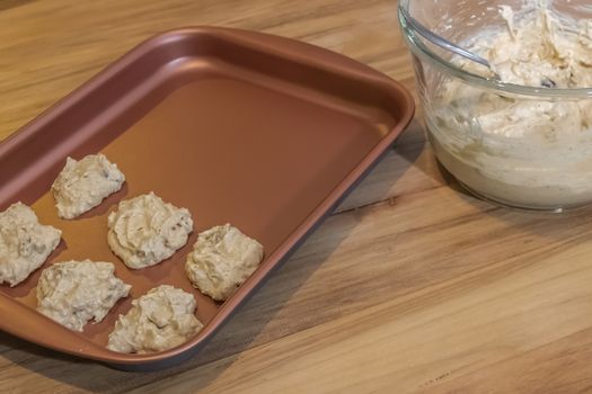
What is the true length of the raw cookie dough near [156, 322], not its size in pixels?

Around 2.4 inches, longest side.

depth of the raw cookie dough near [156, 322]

The raw cookie dough near [156, 322] sits about 28.4 inches away.

